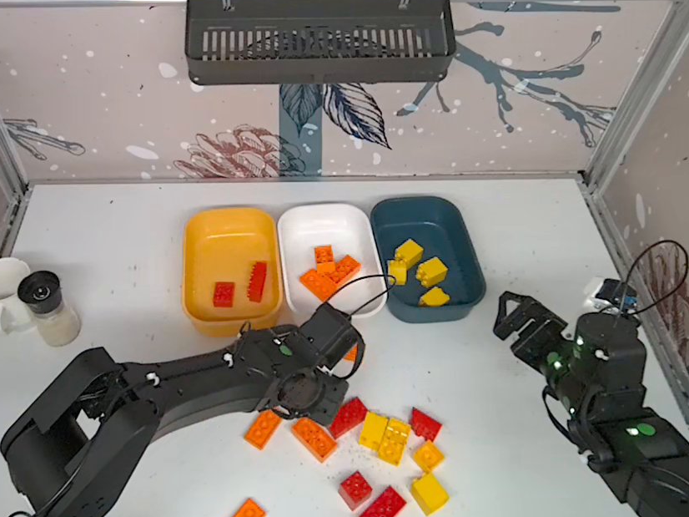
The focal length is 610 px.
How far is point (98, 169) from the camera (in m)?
1.248
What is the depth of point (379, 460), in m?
0.869
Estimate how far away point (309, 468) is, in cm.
87.2
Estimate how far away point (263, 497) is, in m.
0.839
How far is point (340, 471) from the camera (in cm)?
86.4
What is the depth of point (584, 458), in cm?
59.8
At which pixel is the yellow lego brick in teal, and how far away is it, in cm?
(409, 253), 107.5 cm
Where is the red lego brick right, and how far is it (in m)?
(425, 427), 0.882 m
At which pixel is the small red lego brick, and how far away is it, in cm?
(354, 490), 81.1 cm
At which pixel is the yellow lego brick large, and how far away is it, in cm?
(387, 438), 88.0 cm
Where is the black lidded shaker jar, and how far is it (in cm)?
(42, 290), 93.0 cm
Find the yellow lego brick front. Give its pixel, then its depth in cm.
(430, 494), 82.7 cm
